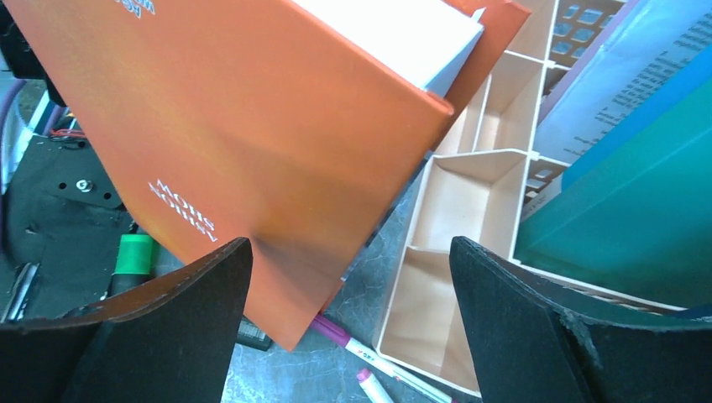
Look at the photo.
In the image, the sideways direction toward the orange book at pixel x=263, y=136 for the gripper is left.
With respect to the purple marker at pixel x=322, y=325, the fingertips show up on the right side of the frame.
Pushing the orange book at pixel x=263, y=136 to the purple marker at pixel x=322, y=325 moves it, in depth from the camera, farther
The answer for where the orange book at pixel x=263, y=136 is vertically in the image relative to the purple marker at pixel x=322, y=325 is up.
